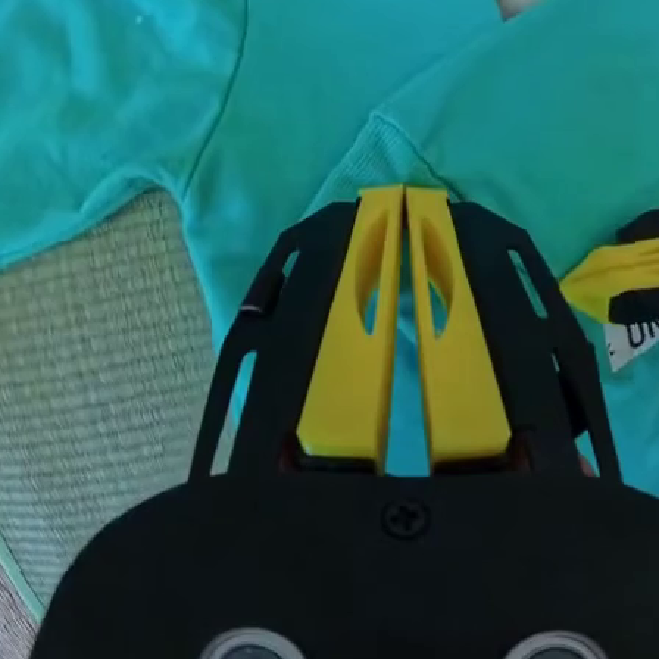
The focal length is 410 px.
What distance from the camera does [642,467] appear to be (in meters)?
0.296

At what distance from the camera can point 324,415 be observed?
0.075 meters

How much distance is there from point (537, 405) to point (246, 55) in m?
0.233

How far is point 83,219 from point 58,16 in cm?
13.5

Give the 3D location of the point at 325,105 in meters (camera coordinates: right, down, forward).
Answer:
(-0.005, -0.129, 0.217)

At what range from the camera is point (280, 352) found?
0.083 metres

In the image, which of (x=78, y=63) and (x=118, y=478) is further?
(x=118, y=478)

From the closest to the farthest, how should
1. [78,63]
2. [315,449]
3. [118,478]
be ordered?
[315,449]
[78,63]
[118,478]

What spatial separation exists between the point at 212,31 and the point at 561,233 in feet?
0.843

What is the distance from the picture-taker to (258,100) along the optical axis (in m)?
0.209

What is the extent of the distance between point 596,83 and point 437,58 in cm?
13.9

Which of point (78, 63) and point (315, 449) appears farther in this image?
point (78, 63)

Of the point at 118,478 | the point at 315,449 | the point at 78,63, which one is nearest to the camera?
the point at 315,449

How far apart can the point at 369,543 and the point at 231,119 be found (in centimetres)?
21.6

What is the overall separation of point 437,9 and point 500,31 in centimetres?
4.9

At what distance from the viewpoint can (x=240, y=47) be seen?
7.93 inches

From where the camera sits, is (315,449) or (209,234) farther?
(209,234)

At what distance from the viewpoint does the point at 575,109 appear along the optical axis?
0.766 ft

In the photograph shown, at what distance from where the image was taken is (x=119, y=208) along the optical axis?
8.46 inches

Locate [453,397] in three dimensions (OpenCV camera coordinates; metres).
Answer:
(0.022, 0.013, 0.073)

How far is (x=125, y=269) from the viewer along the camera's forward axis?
0.763 ft

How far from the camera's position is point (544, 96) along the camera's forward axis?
22.8 cm

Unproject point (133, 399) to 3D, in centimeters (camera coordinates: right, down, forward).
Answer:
(-11.9, 4.7, 24.5)
